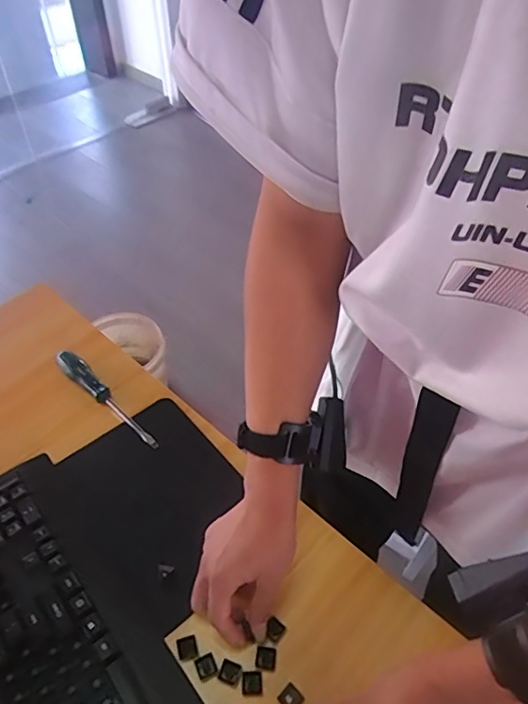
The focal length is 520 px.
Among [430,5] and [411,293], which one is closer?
[430,5]

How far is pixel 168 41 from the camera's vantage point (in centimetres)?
235.5

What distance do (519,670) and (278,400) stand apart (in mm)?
248

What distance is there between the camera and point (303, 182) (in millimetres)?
336

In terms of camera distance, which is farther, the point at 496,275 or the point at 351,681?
the point at 351,681

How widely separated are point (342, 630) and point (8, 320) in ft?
1.963

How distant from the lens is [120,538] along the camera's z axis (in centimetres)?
53.6

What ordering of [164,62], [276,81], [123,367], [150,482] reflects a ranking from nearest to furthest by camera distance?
[276,81]
[150,482]
[123,367]
[164,62]

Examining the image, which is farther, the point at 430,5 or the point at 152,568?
the point at 152,568

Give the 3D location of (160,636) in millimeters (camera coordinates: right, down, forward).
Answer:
(-96, 265, 485)

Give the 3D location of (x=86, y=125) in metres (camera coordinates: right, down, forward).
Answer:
(-0.867, -1.111, 2.556)

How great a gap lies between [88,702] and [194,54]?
512 mm

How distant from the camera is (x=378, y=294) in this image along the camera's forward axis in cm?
31.7

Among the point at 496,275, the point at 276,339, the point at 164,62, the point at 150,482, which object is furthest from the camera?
the point at 164,62

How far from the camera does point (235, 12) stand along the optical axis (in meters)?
0.306

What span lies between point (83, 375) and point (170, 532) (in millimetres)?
243

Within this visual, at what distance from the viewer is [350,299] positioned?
372 millimetres

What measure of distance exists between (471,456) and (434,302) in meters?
0.159

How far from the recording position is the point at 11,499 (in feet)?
1.836

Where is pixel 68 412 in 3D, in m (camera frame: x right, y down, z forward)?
(-0.248, 0.077, 0.662)

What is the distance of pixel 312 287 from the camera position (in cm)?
41.1

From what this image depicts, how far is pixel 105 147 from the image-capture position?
7.686ft

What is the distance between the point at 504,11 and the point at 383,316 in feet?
0.640
